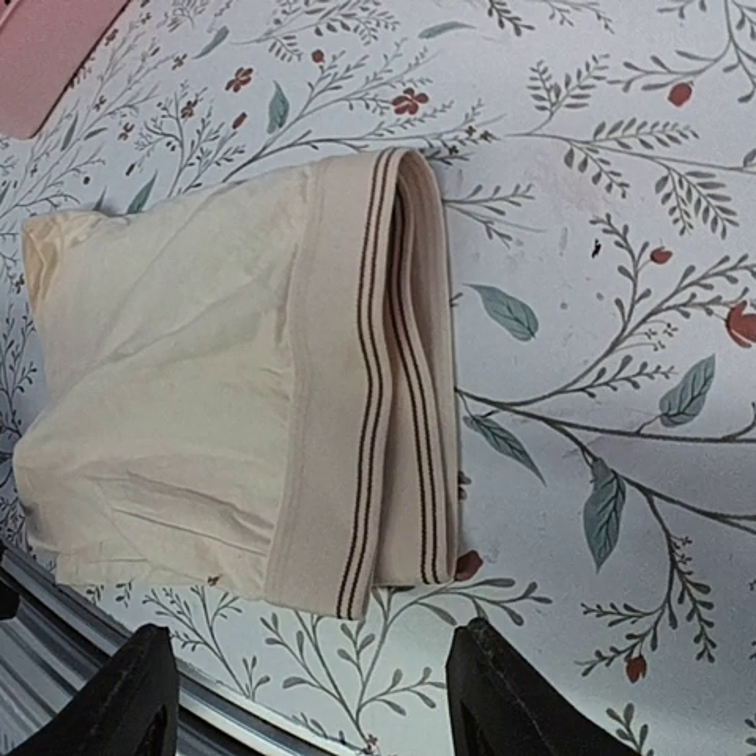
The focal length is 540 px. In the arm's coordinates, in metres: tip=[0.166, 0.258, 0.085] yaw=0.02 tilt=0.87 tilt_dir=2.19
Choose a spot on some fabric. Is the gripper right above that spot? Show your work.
Fabric: at (244, 433)
Going straight down, the gripper lands at: (442, 589)
Gap right in the picture ~ -0.071 m
Gap up in the picture ~ 0.054 m
Picture right, in the arm's axes = (cos(yaw), sin(yaw)) = (cos(0.02), sin(0.02)) = (1.000, 0.020)
Picture up, in the arm's axes = (-sin(yaw), cos(yaw)) = (-0.020, 1.000)
Move = gap right * picture right + gap up * picture up = -0.071 * (1.000, 0.020) + 0.054 * (-0.020, 1.000) = (-0.072, 0.053) m
Target = tip + move = (0.166, 0.258) + (-0.072, 0.053) = (0.094, 0.311) m
Distance to move = sqrt((-0.072)**2 + 0.053**2) = 0.089 m
Lined up (within 0.02 m)? 0.089 >= 0.02, so no
